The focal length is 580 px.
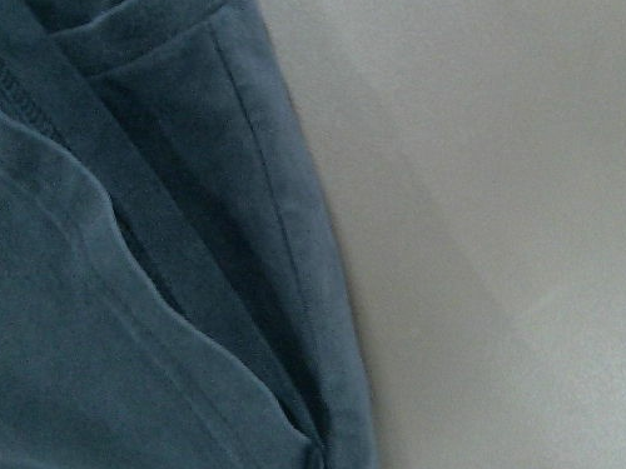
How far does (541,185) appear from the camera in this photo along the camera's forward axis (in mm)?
174

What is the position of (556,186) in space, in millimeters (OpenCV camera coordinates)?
(72, -14, 174)

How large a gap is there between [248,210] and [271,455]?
0.070 m

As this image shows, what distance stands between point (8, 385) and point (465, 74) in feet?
0.551

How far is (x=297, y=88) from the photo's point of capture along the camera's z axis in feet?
0.570

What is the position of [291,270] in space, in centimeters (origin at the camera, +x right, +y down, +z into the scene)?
(-0.6, 1.1, 16.9)

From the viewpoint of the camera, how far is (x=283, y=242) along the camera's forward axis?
0.555 feet

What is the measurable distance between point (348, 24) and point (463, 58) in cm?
3.5

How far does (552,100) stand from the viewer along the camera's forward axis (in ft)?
0.562

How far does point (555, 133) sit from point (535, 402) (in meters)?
0.083

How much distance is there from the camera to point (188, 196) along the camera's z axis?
172 mm

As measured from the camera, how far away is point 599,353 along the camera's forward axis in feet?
0.592

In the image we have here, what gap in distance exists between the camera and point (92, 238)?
16.8cm

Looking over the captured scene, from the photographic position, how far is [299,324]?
16.9 cm

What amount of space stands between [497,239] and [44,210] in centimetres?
13.7

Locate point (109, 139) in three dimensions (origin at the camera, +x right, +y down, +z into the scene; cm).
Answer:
(-6.0, -2.8, 17.0)

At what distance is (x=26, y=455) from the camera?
174 millimetres

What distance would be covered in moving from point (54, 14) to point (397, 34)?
10.2 cm
